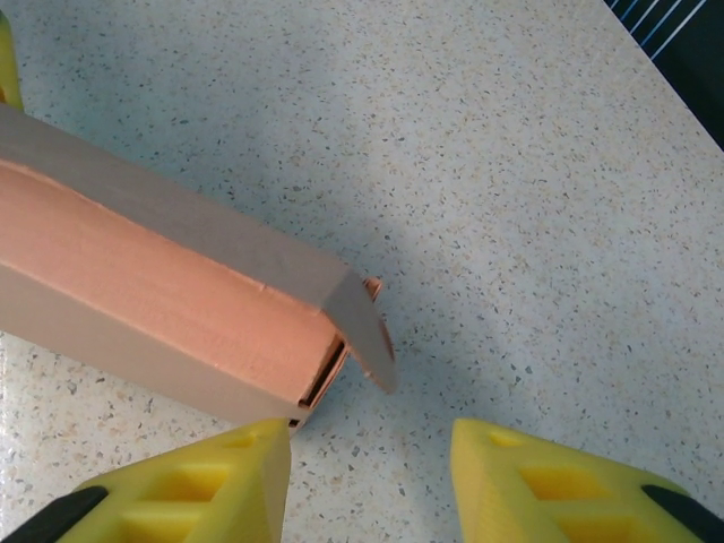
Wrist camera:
How far is point (336,68) from me, looking through this camera?
around 32 centimeters
Which one is closer up, point (566,198) or point (463,319)?
point (463,319)
quick check: point (97,24) or point (250,468) closer to cam?
point (250,468)
